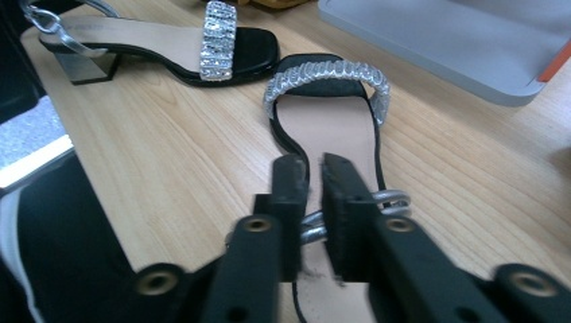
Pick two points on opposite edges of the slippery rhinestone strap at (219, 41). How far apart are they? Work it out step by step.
Real span: about 2.7 cm
Edge pixels: (203, 40), (233, 43)
Apparent span = sqrt((233 - 203)^2 + (43 - 40)^2) = 30 px
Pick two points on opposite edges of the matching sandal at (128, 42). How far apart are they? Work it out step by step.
Real span: about 22.9 cm
Edge pixels: (42, 41), (277, 44)
Apparent span = sqrt((277 - 42)^2 + (44 - 41)^2) = 235 px
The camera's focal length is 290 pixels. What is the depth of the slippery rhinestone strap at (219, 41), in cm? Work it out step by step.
Depth = focal length * real span / apparent span = 290 * 2.7 / 30 = 26.1 cm
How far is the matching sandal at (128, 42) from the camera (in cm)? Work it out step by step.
Depth = focal length * real span / apparent span = 290 * 22.9 / 235 = 28.3 cm
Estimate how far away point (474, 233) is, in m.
0.190
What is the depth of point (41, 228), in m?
0.232
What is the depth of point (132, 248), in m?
0.209
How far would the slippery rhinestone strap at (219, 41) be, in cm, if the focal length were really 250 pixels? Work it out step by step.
Depth = focal length * real span / apparent span = 250 * 2.7 / 30 = 22.5 cm
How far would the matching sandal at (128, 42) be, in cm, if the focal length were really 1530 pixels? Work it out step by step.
Depth = focal length * real span / apparent span = 1530 * 22.9 / 235 = 149.1 cm
